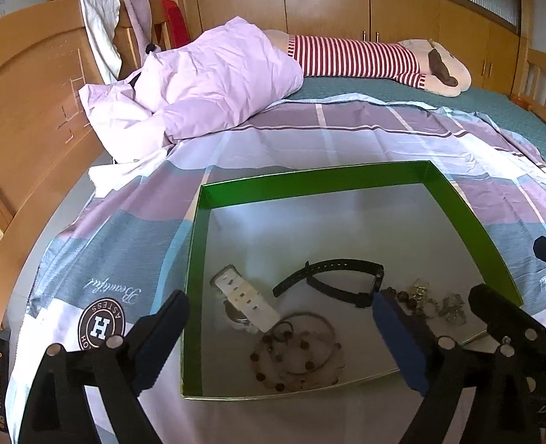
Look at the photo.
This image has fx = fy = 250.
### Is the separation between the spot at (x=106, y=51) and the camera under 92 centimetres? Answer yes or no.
Yes

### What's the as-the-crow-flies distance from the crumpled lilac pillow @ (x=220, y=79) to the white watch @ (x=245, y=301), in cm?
~46.9 centimetres

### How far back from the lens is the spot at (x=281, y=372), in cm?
~17.8 centimetres

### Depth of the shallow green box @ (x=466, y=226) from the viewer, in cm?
~19.5 centimetres

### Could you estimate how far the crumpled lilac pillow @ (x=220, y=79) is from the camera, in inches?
~17.9 inches

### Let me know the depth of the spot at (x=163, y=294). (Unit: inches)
~9.4 inches

